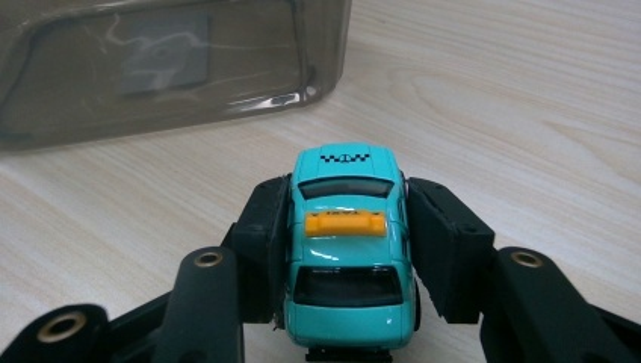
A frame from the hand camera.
> Compare the depth of the toy car at pixel (348, 250) and the spot at pixel (177, 17); which is closer to the camera?
Going with the toy car at pixel (348, 250).
> Measure how far the spot at pixel (177, 17) and the toy car at pixel (348, 250) are from each other. I need it in cm. Round it.
roughly 21 cm
> What's the camera's distance to the spot at pixel (133, 259) (cm)? Round it.
I'd say 13 cm.
> Pick the nearer of the spot at pixel (357, 50) and the spot at pixel (622, 298).
Going with the spot at pixel (622, 298).
> Give me the direct distance from the spot at pixel (424, 142) to the spot at pixel (622, 298). I need it in cm. Round it.
Roughly 9 cm.
